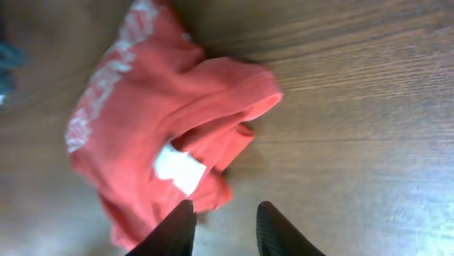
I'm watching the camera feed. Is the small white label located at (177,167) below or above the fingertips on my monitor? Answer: Above.
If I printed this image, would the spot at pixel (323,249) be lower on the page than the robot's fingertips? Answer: Yes.
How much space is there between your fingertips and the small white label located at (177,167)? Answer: 12.5 centimetres.
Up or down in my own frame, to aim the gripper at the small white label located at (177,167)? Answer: Down.
